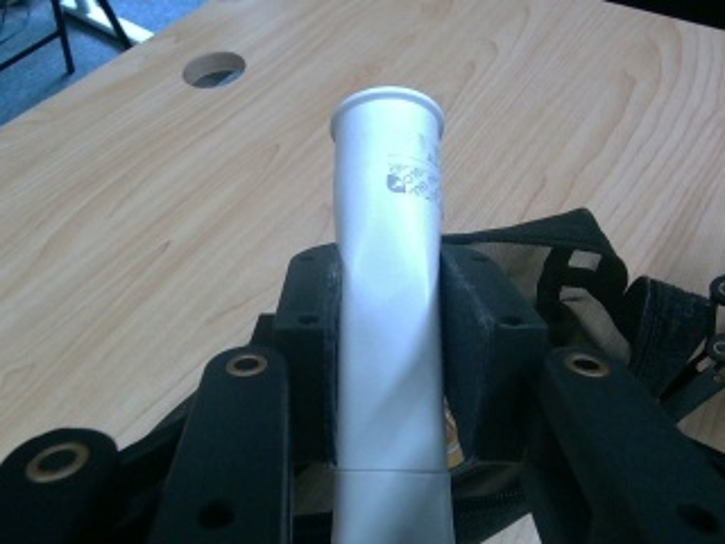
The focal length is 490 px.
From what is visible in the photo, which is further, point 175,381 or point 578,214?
point 175,381

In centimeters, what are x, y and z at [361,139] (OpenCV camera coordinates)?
(0.0, -3.1, 11.5)

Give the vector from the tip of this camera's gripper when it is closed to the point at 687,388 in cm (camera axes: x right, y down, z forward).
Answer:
(11.5, 4.1, 7.4)

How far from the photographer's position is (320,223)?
0.284 m

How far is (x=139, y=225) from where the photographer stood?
0.943ft

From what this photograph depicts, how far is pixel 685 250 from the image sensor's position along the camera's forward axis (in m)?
0.268

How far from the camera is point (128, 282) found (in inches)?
10.37

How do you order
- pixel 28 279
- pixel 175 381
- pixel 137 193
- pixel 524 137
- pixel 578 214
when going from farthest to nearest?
pixel 524 137 > pixel 137 193 > pixel 28 279 > pixel 175 381 > pixel 578 214

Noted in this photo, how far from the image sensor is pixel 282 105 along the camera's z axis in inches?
13.86

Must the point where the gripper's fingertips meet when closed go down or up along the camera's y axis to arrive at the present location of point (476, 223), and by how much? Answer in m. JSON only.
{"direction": "up", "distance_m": 0.030}

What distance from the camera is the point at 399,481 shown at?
85 millimetres

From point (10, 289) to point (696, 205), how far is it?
390 millimetres

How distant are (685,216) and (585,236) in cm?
13.5

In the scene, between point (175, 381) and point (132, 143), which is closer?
point (175, 381)

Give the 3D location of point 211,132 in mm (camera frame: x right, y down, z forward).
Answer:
(-105, -97, 336)

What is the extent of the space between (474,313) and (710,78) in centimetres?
38.7

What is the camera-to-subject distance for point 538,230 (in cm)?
18.8

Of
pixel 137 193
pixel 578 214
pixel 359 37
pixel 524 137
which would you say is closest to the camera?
pixel 578 214

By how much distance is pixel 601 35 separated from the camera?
15.50 inches

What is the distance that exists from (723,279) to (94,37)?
180.4 centimetres

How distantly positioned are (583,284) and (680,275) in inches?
2.82

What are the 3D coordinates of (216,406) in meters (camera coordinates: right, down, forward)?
(-0.019, 0.018, 0.063)

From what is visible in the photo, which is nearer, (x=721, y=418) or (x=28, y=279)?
(x=721, y=418)

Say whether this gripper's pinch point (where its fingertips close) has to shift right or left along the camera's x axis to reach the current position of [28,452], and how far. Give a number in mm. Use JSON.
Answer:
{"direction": "left", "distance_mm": 45}

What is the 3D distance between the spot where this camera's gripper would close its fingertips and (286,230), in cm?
17.9

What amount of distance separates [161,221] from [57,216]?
0.068 metres

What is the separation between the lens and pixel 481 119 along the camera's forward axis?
13.28 inches
